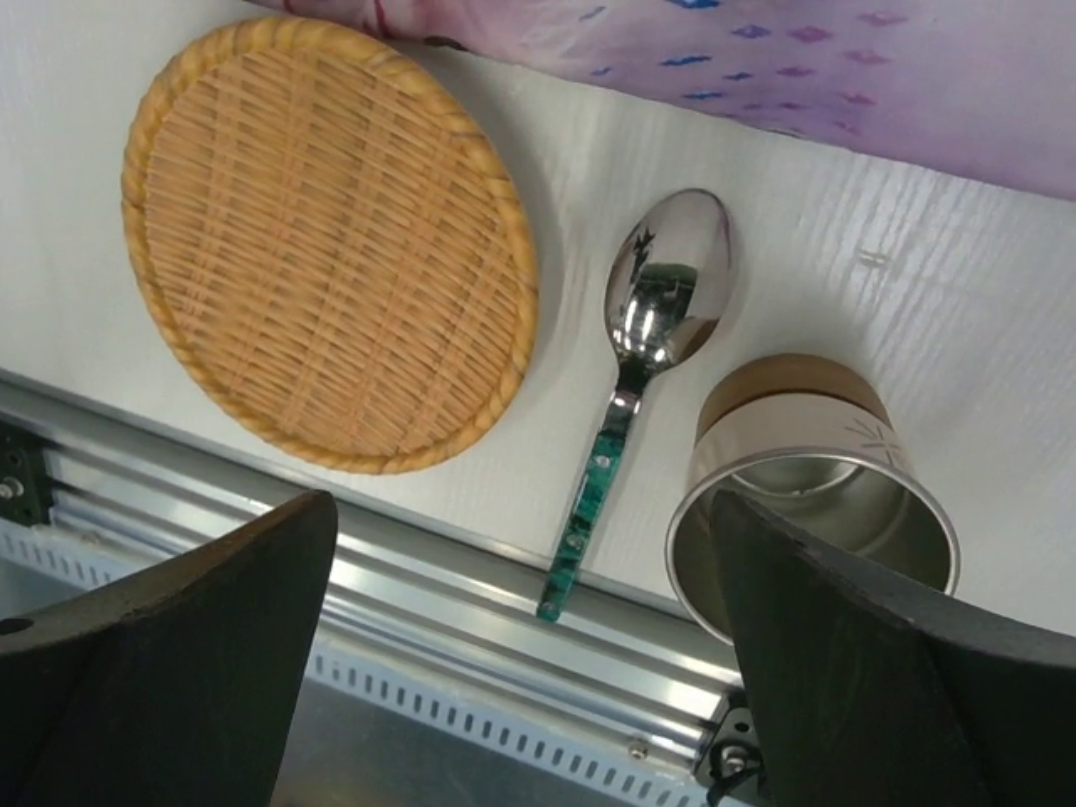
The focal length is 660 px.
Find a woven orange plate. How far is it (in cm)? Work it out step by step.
Location: (330, 247)
Edges: (160, 76), (500, 416)
Apparent size = √((500 - 160)² + (416 - 76)²) = 481 px
Physical size ≈ 17.5 cm
Distance = focal length · physical size / apparent size = 660 · 17.5 / 481 = 24.0 cm
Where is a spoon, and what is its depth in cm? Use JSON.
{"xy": [669, 281], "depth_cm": 23.6}
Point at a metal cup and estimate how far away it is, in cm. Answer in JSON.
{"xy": [797, 436], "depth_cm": 17.8}
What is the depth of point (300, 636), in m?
0.124
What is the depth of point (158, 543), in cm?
39.3
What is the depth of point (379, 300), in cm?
26.9
